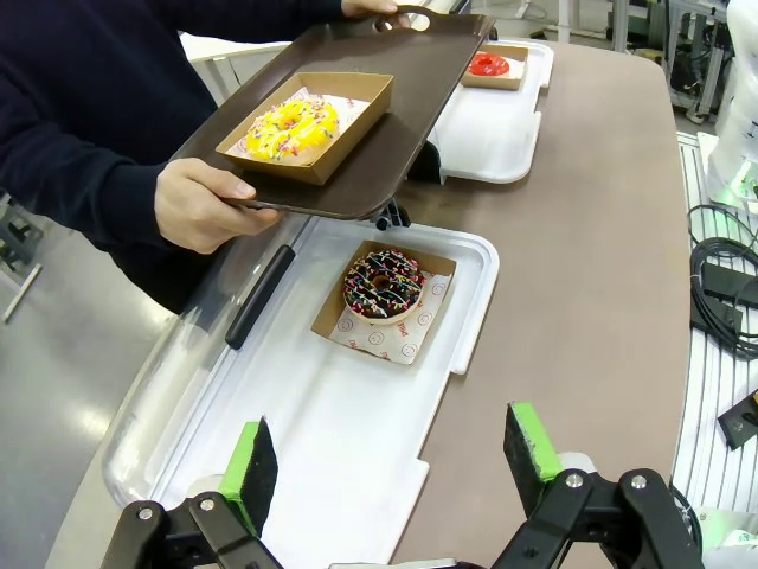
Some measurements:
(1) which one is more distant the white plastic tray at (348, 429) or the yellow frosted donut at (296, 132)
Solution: the white plastic tray
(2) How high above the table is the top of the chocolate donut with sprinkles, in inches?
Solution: 1.7 inches
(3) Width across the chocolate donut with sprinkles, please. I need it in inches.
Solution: 3.7 inches
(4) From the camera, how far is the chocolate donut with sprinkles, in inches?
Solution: 19.5 inches
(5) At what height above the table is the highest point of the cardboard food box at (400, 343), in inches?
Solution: 1.2 inches
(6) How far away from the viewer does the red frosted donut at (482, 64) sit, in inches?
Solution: 29.2 inches
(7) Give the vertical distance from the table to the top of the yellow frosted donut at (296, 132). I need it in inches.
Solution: 9.4 inches
